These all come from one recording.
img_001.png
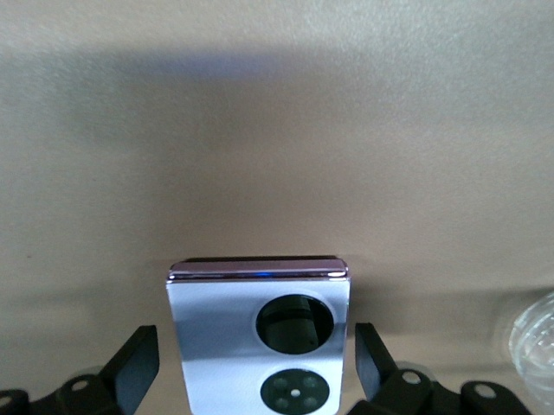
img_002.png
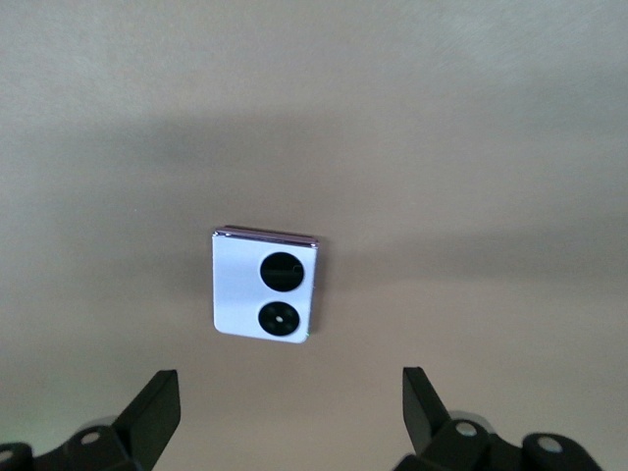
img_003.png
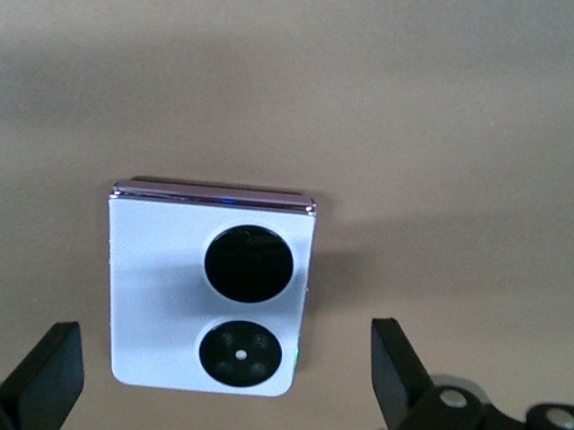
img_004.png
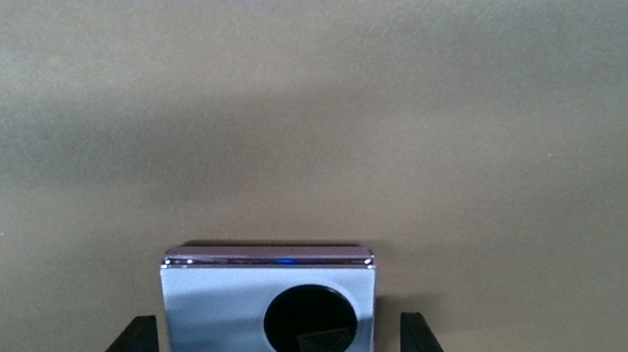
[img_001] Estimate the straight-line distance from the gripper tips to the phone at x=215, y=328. 3.3 centimeters
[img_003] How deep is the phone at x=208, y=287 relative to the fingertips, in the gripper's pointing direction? 1.2 centimeters
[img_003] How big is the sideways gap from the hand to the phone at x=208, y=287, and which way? 0.7 centimeters left
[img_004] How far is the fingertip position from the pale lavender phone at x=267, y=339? 2.6 centimeters
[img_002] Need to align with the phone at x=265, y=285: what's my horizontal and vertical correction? 2.4 centimeters left / 1.4 centimeters up
